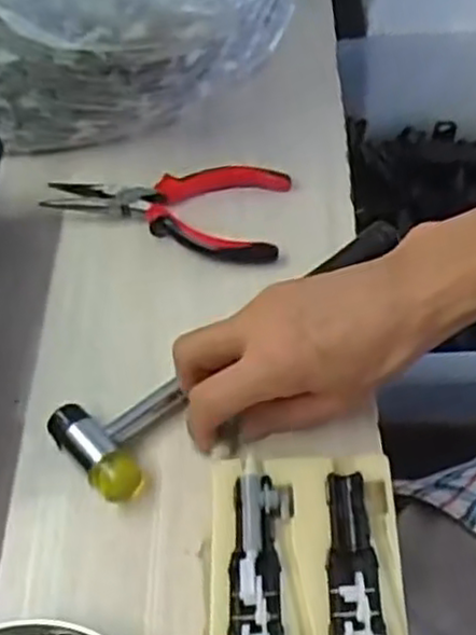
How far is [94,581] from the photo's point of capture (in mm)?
374

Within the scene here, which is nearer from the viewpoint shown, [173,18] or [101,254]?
[173,18]

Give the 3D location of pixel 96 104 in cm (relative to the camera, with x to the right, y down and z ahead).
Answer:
(-8.9, -13.4, 50.1)

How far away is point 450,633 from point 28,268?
1.146 ft

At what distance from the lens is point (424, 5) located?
0.701 m

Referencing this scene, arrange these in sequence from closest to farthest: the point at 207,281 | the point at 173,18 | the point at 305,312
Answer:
1. the point at 305,312
2. the point at 173,18
3. the point at 207,281

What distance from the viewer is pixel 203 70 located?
0.505 m

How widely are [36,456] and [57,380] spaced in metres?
0.056

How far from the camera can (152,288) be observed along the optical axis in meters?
0.490

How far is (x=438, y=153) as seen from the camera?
0.785 metres

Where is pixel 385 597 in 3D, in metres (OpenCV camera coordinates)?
(0.068, 0.129, 0.336)

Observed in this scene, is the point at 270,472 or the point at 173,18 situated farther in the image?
the point at 173,18

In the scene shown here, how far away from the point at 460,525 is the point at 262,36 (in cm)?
36.6

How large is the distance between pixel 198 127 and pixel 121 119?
0.251 feet

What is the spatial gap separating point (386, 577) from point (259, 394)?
0.345ft

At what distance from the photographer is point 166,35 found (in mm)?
433

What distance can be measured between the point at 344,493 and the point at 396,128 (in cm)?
49.3

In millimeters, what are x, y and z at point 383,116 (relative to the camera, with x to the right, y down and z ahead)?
(145, -196, 764)

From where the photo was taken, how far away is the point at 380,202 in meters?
0.763

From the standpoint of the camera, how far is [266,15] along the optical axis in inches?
21.76

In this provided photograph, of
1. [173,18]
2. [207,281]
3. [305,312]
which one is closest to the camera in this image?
[305,312]

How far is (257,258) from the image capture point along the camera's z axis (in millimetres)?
481

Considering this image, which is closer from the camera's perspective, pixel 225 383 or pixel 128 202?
pixel 225 383
